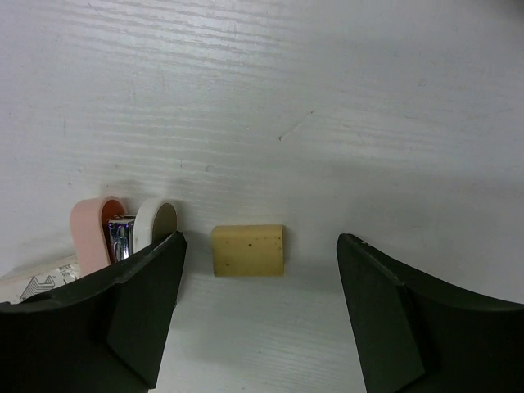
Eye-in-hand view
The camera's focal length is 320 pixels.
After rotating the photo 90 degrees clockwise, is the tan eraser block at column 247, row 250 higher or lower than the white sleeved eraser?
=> Lower.
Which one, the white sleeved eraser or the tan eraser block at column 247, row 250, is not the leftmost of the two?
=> The tan eraser block.
